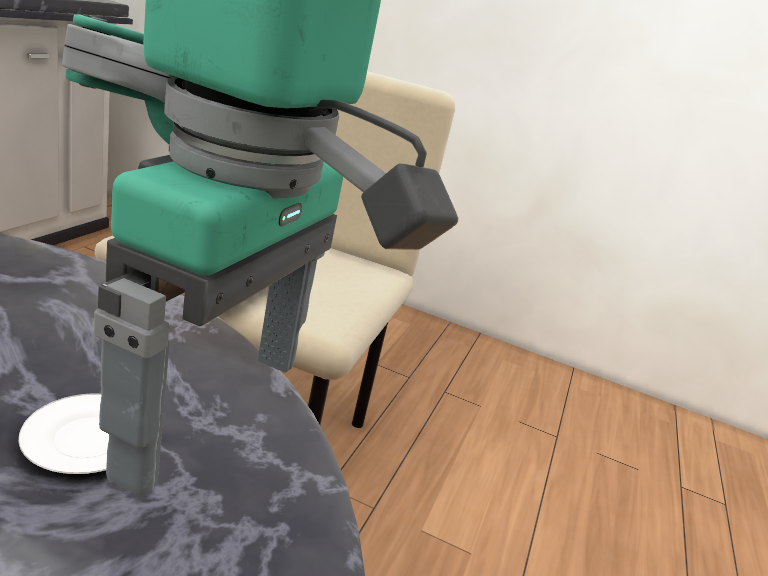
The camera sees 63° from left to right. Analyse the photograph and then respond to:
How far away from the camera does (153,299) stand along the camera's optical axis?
22.8 centimetres

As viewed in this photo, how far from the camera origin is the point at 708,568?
1.651 metres

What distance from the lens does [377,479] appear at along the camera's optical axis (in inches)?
66.61

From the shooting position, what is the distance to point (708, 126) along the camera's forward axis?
6.752ft

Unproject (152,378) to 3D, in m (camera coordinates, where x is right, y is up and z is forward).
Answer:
(-0.088, -0.035, 0.242)

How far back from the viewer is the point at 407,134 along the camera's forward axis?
0.223 m

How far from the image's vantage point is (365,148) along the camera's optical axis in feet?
5.160

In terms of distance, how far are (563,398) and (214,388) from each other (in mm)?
1808

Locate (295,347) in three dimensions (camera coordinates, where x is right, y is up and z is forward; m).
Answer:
(-0.052, -0.035, 0.371)

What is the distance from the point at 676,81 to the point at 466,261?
96.0 cm

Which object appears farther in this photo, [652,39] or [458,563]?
[652,39]

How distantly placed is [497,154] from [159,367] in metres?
2.218

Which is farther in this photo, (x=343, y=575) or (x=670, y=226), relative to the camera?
(x=670, y=226)

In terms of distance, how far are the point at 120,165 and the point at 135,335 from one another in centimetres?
307.2

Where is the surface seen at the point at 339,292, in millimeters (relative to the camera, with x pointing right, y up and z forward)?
(-103, -10, 1468)

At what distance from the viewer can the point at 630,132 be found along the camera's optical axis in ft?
7.050

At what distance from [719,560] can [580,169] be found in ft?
4.241

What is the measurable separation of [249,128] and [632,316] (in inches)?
91.92

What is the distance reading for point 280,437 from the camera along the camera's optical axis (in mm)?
638

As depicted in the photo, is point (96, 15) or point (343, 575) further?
point (96, 15)

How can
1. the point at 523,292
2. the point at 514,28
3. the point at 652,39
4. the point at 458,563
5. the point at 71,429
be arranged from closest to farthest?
the point at 71,429, the point at 458,563, the point at 652,39, the point at 514,28, the point at 523,292

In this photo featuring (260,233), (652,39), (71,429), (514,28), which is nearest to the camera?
(260,233)

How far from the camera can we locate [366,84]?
1519 millimetres
